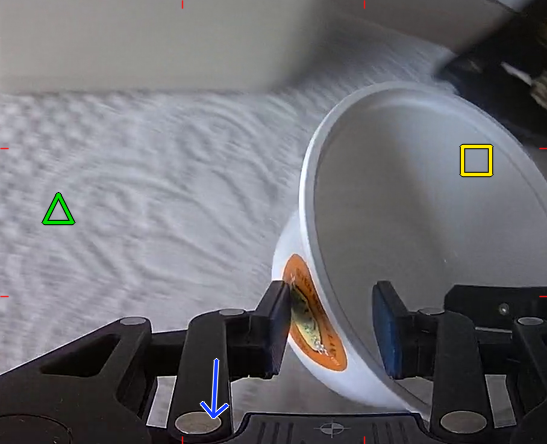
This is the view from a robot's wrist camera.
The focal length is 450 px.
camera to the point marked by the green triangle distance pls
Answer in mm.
212
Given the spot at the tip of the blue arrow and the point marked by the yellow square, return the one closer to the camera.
spot at the tip of the blue arrow
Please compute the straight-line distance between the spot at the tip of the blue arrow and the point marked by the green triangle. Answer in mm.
179
